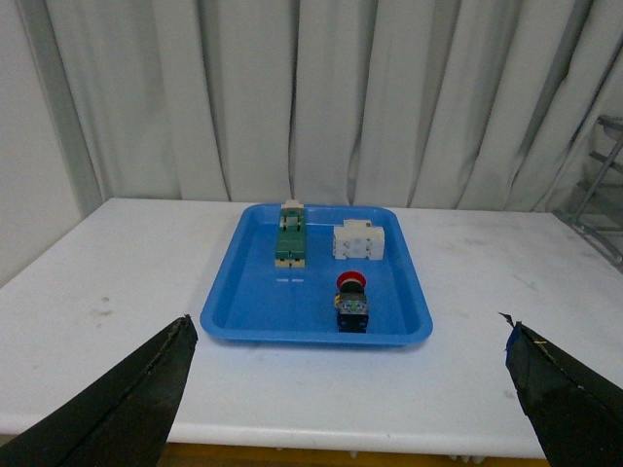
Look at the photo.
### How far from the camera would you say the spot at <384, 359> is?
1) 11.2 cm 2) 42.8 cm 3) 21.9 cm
2)

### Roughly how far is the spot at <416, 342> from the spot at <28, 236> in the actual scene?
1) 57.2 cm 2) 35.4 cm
1)

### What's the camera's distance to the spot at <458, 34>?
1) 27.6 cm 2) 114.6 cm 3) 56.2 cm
3)

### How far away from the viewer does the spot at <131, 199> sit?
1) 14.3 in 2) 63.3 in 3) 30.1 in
3)

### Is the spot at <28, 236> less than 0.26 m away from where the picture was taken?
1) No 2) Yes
1)

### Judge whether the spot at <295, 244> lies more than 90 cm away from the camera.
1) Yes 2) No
2)

